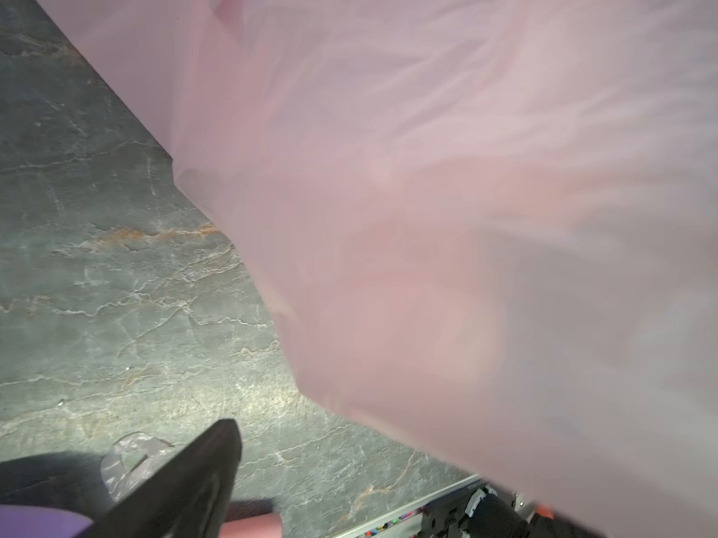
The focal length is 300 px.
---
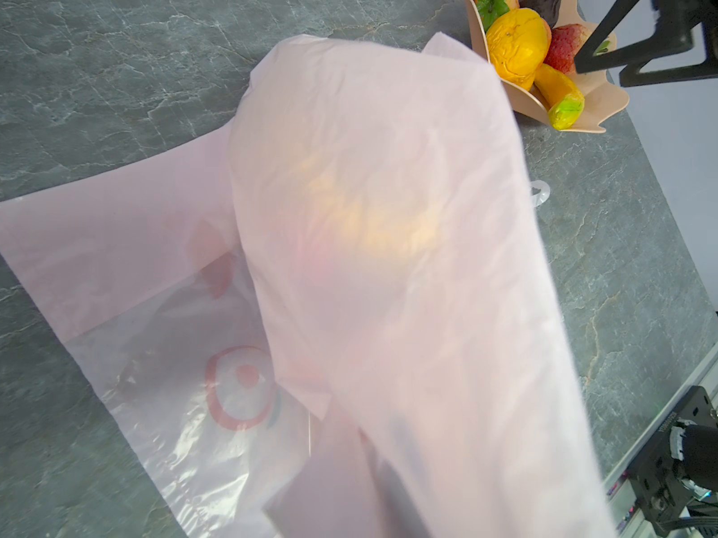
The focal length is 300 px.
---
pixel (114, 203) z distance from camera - 209 mm.
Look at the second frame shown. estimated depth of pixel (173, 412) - 195 mm.
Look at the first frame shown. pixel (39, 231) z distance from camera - 184 mm.
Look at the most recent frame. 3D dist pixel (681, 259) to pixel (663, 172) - 143 mm.
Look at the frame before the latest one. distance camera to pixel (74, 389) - 198 mm.
